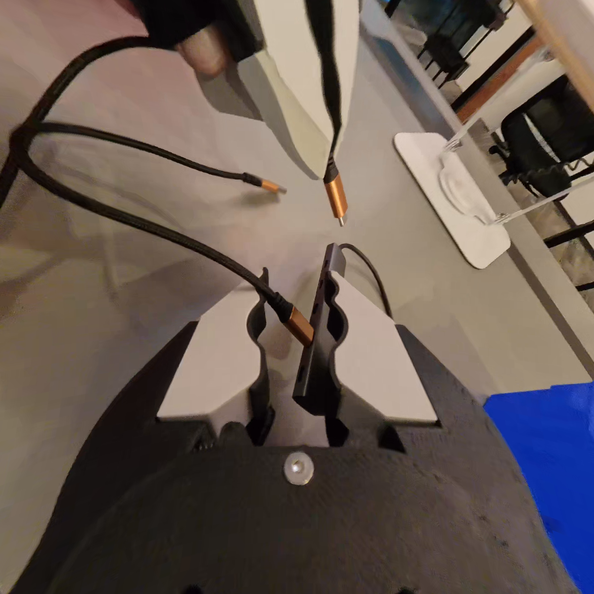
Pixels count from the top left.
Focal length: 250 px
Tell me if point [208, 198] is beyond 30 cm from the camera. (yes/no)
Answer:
No
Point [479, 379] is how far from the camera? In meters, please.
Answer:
~0.261 m
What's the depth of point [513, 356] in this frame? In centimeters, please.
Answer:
~30.4 cm
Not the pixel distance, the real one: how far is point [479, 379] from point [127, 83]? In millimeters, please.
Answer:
~411 mm
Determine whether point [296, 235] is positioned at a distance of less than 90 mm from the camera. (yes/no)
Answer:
No
